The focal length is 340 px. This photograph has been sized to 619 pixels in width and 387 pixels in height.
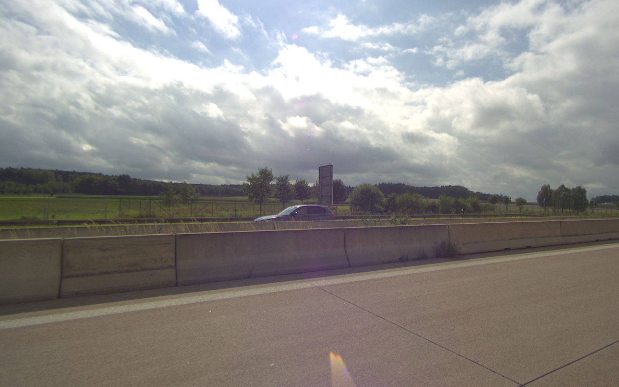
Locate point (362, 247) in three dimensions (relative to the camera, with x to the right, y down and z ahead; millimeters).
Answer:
(1226, 1186, 7720)

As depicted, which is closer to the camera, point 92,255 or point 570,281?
point 92,255

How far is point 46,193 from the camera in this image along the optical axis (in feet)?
92.2

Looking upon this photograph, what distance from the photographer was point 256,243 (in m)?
6.53

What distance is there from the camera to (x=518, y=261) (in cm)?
794

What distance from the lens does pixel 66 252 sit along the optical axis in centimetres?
505

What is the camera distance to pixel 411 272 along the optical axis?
6663mm

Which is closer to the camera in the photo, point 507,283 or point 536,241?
point 507,283

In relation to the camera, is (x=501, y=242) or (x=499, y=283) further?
(x=501, y=242)

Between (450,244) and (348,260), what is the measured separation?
10.6ft

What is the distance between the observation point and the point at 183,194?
1930 inches

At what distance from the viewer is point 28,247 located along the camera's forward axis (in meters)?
4.86

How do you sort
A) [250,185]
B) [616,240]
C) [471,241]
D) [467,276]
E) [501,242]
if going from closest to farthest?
[467,276] < [471,241] < [501,242] < [616,240] < [250,185]

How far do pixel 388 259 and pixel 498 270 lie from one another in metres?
2.29

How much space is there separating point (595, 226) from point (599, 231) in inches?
8.7

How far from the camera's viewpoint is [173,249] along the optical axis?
5.80 metres

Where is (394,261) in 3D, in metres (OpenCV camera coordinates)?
(1.97, 1.50, 7.73)

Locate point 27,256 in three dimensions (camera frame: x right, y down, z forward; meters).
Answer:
(-3.99, 0.85, 4.86)

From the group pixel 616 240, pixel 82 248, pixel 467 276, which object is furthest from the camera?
pixel 616 240

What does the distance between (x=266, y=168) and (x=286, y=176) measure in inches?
263

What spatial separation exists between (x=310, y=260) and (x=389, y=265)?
5.63 feet

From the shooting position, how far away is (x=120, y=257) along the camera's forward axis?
540 cm

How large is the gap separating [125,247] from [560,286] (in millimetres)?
7362
